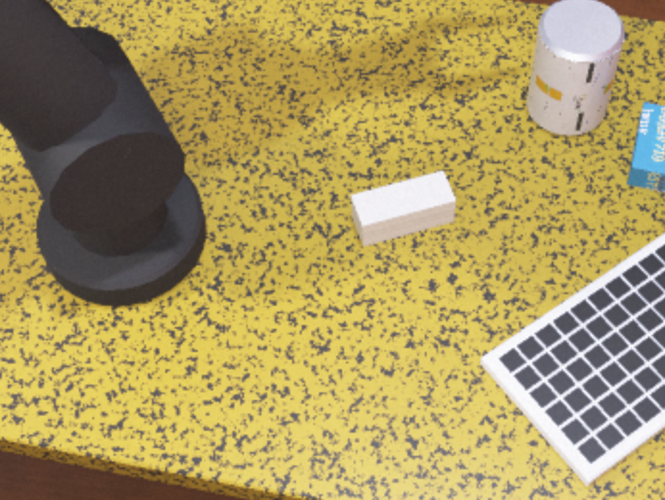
depth at pixel (x=429, y=204) (metres): 1.01
pixel (x=16, y=185) z-depth (metres): 1.08
pixel (x=575, y=339) observed depth (metres): 0.96
